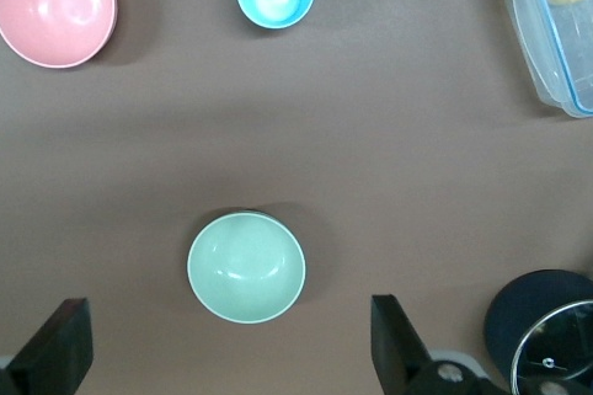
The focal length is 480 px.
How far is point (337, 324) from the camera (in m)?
0.60
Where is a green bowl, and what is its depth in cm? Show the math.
Location: (245, 268)
Endpoints: (187, 267), (305, 267)
Size in pixels = 305 − 187 = 118 px
Real size ≈ 13.9 cm
Depth = focal length × real size / size in pixels = 480 × 13.9 / 118 = 56.5 cm
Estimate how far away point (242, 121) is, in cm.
56.7
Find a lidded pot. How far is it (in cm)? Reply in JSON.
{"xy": [556, 343], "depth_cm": 51.1}
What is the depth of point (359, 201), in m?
0.58
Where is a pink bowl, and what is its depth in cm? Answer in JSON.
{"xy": [55, 3], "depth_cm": 54.1}
